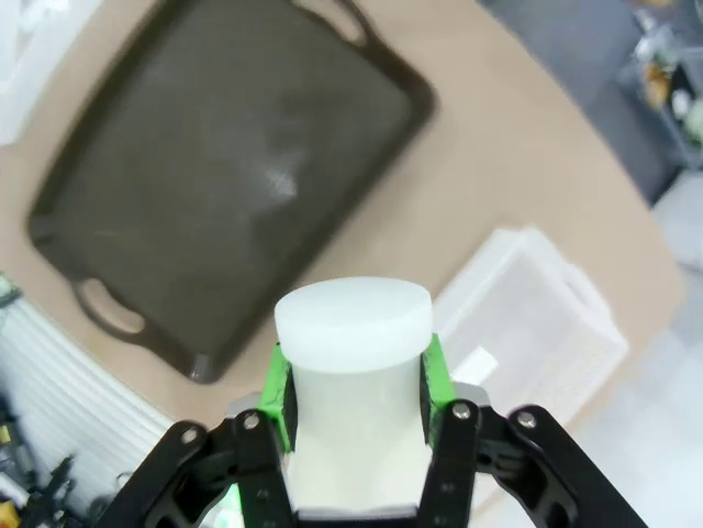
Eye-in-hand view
Taking depth into account, what's the distance between point 352,131 and point 31,209 (cm)? Answer: Looks like 38.1 centimetres.
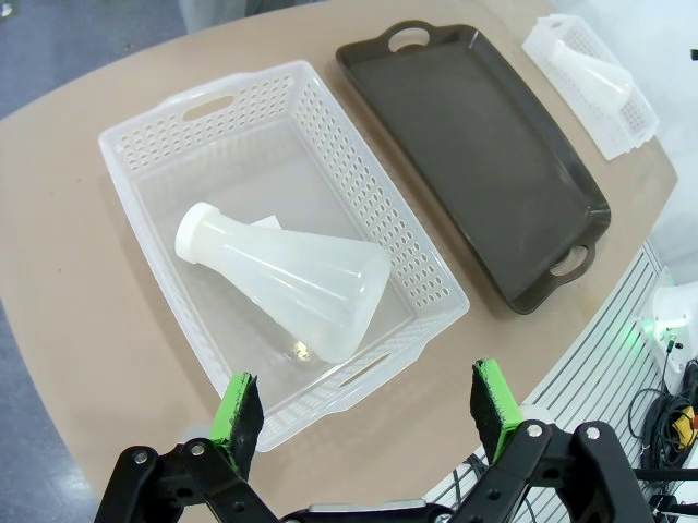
Taking depth into account, what's the distance between point 82,399 and point 301,317 (cm)? Answer: Looks like 21.9 centimetres.
